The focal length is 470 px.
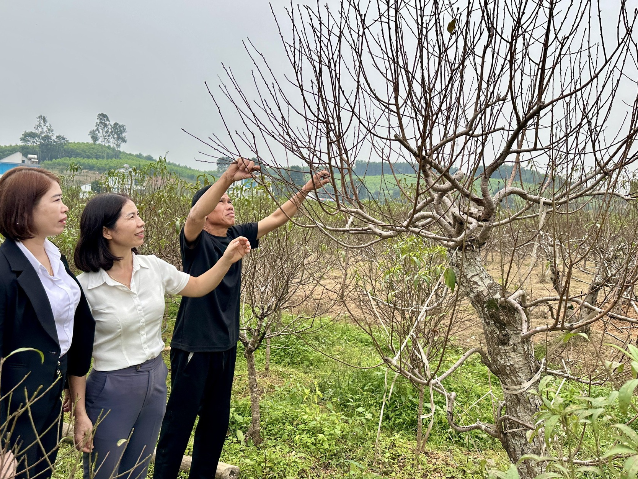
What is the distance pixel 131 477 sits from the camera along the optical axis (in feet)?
6.89

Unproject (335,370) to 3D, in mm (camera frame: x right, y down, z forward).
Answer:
(187, 1466, 5209)

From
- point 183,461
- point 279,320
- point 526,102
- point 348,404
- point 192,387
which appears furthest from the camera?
point 279,320

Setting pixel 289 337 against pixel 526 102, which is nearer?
pixel 526 102

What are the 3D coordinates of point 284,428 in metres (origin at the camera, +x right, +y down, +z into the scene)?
(-0.29, 1.60, 3.93)

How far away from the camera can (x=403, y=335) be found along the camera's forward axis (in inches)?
139

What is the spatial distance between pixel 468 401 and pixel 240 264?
9.72 ft

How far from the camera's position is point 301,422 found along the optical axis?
4.06 metres

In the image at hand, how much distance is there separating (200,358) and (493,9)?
205 cm

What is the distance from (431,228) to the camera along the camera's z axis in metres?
6.07

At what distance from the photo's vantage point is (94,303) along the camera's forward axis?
198 cm

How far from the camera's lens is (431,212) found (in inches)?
94.8

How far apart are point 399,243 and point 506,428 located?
4.94ft

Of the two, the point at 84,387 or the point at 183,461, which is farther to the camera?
the point at 183,461

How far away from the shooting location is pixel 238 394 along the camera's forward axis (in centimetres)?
465

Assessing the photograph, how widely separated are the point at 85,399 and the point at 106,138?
68.3 meters

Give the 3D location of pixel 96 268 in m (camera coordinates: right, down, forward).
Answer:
(-0.98, 0.13, 2.02)

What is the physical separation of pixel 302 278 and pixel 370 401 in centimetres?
147

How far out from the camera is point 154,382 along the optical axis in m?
2.09

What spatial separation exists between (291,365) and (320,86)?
449cm

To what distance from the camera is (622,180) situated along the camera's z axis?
4.73 metres

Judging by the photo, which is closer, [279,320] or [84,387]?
[84,387]

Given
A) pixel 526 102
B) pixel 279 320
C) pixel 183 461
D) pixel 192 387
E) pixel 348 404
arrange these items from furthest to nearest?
pixel 279 320 → pixel 348 404 → pixel 183 461 → pixel 192 387 → pixel 526 102
